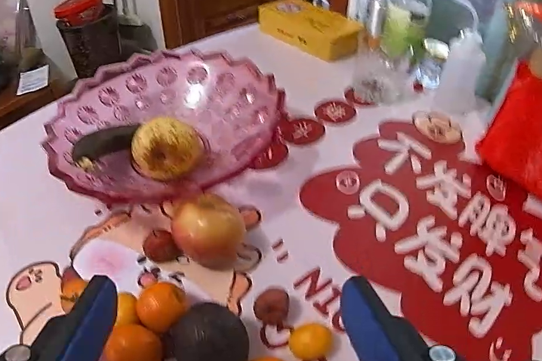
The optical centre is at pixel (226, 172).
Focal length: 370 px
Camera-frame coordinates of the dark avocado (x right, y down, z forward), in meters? (-0.011, 0.119, 0.235)
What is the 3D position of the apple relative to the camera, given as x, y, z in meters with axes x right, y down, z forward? (-0.017, 0.038, 0.301)
